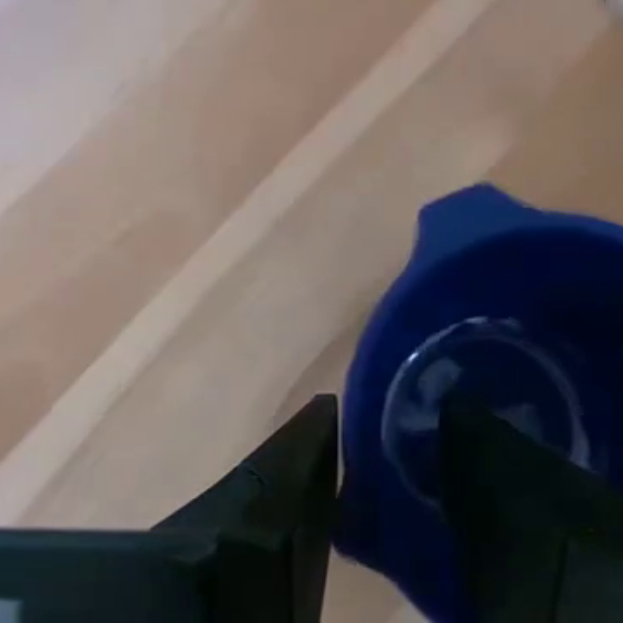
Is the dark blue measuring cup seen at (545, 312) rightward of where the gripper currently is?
yes

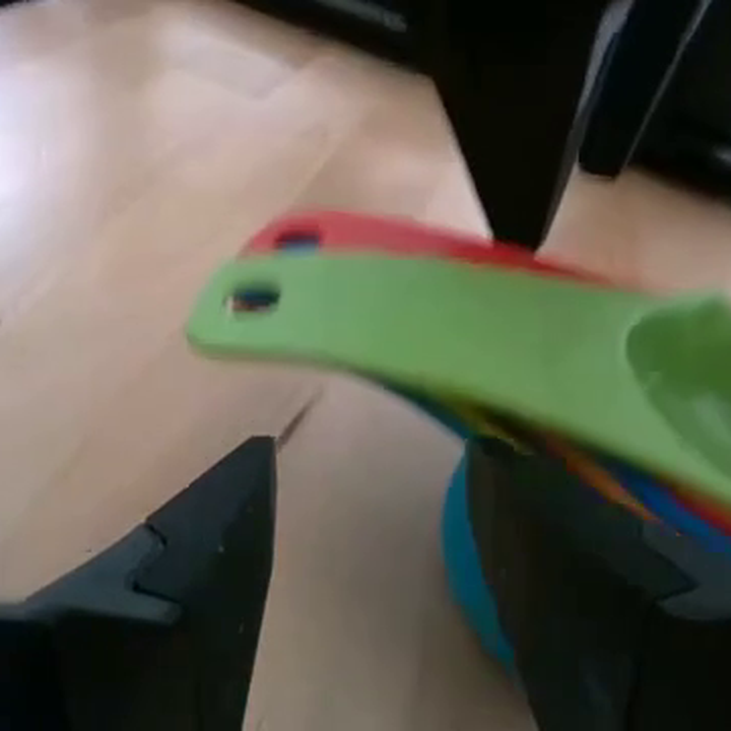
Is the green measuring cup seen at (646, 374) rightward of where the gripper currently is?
yes

